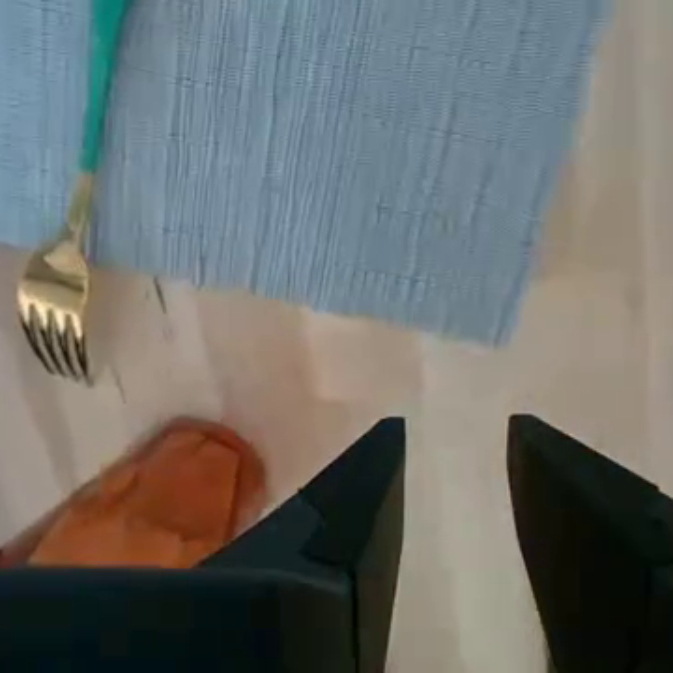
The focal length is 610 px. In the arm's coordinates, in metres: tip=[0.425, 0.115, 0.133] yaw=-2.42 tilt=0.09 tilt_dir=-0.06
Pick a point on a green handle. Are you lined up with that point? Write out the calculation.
Green handle: at (100, 94)
Going straight down, the gripper lands at: (455, 297)
Error right in the picture ≈ -0.127 m
Error up in the picture ≈ 0.074 m
Picture right, in the arm's axes = (cos(yaw), sin(yaw)) = (cos(-2.42), sin(-2.42)) = (-0.751, -0.661)
Picture up, in the arm's axes = (-sin(yaw), cos(yaw)) = (0.661, -0.751)
Move = error right × picture right + error up × picture up = -0.127 × (-0.751, -0.661) + 0.074 × (0.661, -0.751) = (0.144, 0.028) m
New position = tip + move = (0.425, 0.115) + (0.144, 0.028) = (0.569, 0.143) m
Length of the move = √(0.144² + 0.028²) = 0.147 m
Lined up (within 0.02 m)? 0.147 ≥ 0.02, so no
